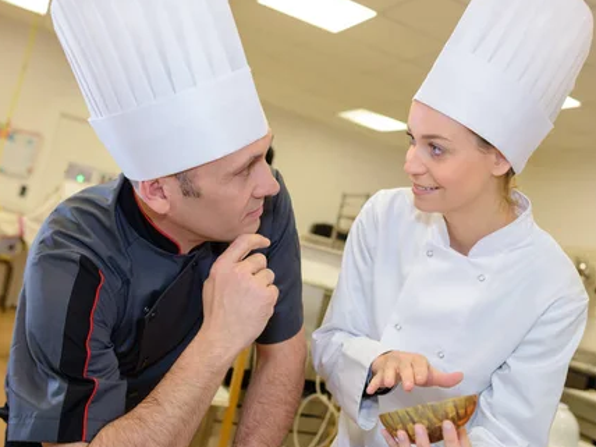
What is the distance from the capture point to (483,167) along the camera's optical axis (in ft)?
4.02

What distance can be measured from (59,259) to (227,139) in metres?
0.35

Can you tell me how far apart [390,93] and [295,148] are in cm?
270

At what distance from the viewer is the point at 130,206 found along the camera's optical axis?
3.90ft

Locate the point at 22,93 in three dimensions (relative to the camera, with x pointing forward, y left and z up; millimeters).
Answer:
(7259, 3114, 1472)

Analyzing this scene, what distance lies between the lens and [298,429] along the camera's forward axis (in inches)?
107

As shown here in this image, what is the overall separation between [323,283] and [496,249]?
1.49 metres

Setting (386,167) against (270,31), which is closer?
(270,31)

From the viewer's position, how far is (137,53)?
3.60 ft

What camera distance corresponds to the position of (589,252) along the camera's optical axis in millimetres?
6073

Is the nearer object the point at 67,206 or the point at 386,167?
the point at 67,206

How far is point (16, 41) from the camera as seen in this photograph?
287 inches

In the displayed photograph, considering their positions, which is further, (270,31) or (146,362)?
(270,31)

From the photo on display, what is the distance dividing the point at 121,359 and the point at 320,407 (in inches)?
67.4

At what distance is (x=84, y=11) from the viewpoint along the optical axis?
1094mm

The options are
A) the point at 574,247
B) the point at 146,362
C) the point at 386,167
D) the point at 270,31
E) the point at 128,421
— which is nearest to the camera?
the point at 128,421

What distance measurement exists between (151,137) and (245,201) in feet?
0.68

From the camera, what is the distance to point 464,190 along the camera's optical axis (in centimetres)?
120

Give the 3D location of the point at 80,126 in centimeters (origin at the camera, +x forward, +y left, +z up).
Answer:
(753, 258, 116)

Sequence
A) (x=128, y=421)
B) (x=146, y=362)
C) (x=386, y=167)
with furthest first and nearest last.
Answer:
1. (x=386, y=167)
2. (x=146, y=362)
3. (x=128, y=421)

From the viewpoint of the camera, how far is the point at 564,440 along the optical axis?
2392 millimetres

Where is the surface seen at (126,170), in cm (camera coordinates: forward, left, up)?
(119, 32, 10)

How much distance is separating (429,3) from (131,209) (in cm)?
314
